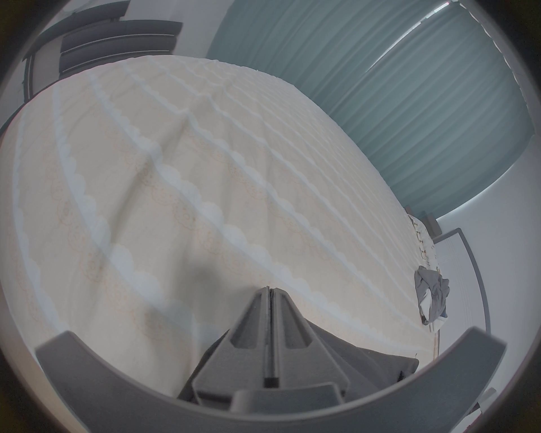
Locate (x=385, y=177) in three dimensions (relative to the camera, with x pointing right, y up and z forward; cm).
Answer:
(118.2, 39.8, 122.0)

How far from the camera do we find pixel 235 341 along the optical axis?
0.048 m

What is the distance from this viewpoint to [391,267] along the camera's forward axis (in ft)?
0.973

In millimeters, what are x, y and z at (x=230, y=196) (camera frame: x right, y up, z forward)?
(-38, 20, 142)

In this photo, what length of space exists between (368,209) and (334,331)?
0.346m

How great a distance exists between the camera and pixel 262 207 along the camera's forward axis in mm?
158

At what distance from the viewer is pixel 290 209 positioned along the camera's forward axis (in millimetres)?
182

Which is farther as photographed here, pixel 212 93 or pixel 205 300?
pixel 212 93

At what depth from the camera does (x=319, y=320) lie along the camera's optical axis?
0.428 ft

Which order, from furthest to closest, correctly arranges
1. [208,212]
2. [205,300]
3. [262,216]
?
[262,216], [208,212], [205,300]

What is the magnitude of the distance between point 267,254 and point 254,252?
0.045 ft

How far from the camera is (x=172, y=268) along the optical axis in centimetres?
8.8

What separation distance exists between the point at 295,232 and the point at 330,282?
78mm

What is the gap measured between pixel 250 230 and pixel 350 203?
25.9cm

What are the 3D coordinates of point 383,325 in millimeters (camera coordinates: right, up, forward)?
(207, -198, 184)

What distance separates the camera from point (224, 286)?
102 millimetres

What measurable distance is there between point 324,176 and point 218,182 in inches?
8.77

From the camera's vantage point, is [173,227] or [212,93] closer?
[173,227]

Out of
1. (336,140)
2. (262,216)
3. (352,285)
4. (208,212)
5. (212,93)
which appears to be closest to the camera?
(208,212)

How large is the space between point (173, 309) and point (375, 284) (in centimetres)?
30.2

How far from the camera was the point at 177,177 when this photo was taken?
11.8 cm

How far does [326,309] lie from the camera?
14.3cm

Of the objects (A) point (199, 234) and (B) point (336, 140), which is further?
(B) point (336, 140)
